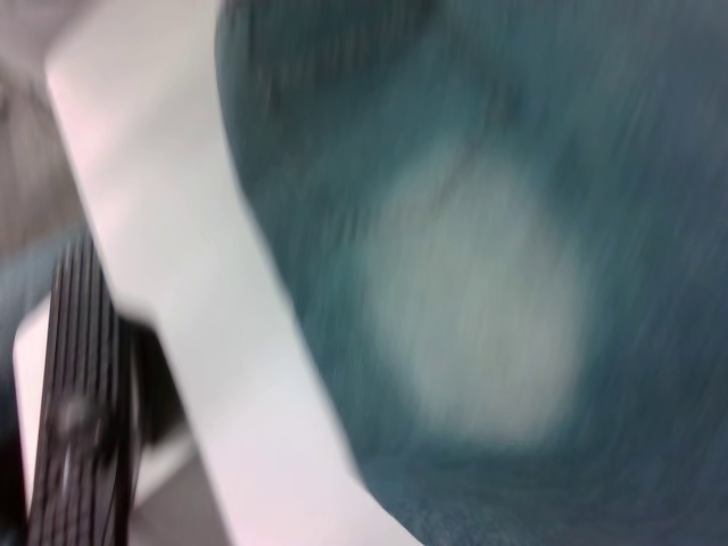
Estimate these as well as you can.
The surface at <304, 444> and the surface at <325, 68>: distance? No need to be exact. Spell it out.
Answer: twenty-four centimetres
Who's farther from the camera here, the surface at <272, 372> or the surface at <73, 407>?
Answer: the surface at <73, 407>
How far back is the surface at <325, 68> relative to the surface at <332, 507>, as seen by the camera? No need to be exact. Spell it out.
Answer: thirteen centimetres
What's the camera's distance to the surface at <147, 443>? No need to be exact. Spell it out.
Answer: seventy-three centimetres
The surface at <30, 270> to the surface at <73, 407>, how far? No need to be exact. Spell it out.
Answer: thirty-three centimetres
